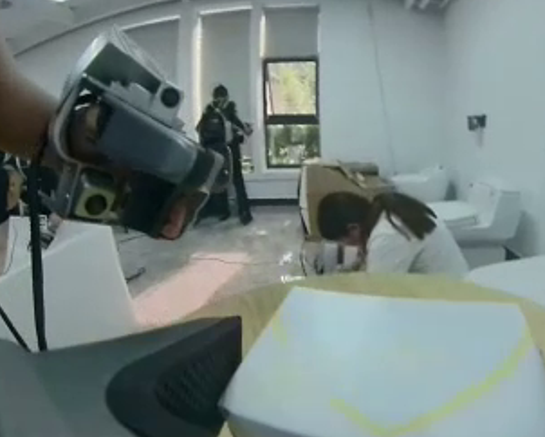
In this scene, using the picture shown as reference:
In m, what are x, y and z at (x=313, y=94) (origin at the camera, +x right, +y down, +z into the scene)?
(0.382, -1.380, 2.933)

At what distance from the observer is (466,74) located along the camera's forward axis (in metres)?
1.708

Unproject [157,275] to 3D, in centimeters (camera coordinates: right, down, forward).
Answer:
(-76.2, 36.6, 191.2)

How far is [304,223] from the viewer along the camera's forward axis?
7.211 feet

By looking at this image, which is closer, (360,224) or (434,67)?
(360,224)

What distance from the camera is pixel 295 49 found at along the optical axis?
2818 mm

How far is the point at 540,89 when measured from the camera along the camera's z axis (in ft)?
2.812

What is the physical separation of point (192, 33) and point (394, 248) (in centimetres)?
334.8

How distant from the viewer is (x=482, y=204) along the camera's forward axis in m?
1.219

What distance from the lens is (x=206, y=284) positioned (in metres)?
1.742

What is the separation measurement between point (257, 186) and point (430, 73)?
2.288 m

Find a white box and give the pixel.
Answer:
(397,385)

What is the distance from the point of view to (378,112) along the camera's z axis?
2.598 metres

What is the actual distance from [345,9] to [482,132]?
6.557 ft

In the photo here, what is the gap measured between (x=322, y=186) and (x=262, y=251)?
637 mm

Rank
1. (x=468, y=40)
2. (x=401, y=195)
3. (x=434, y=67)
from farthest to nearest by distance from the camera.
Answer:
(x=434, y=67), (x=468, y=40), (x=401, y=195)

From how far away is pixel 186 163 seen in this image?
16.7 centimetres

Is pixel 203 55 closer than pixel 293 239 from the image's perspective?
No
